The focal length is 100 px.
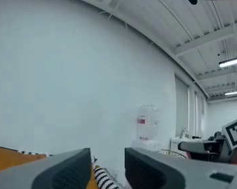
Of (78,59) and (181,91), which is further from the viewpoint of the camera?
(181,91)

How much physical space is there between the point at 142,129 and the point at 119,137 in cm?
33.7

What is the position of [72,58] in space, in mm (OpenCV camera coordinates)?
(-533, -437, 1081)

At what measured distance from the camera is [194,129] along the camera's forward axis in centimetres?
312.6

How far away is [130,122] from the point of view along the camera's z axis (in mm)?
1394

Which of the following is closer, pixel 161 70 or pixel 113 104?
pixel 113 104

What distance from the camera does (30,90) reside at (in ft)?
2.512

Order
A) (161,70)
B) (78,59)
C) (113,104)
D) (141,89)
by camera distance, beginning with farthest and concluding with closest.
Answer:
(161,70)
(141,89)
(113,104)
(78,59)

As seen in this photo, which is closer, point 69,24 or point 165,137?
point 69,24

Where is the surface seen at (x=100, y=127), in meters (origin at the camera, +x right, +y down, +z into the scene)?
(-0.208, 0.388, 1.125)

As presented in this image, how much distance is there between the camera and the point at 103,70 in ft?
4.270

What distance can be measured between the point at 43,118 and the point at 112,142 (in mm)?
839

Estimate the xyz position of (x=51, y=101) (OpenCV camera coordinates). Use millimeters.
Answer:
(-661, 64, 872)

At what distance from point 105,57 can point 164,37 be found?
166.5 centimetres

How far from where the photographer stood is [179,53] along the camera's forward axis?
2272 millimetres

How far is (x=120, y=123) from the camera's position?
1.300 metres

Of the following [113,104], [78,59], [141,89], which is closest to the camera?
[78,59]

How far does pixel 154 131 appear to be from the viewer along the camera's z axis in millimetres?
1280

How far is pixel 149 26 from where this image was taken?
6.153ft

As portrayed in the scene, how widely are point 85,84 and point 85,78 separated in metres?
0.073

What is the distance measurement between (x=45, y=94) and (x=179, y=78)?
3.645 meters

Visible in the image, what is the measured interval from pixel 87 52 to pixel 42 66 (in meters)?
0.575

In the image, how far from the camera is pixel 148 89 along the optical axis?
1.769 meters
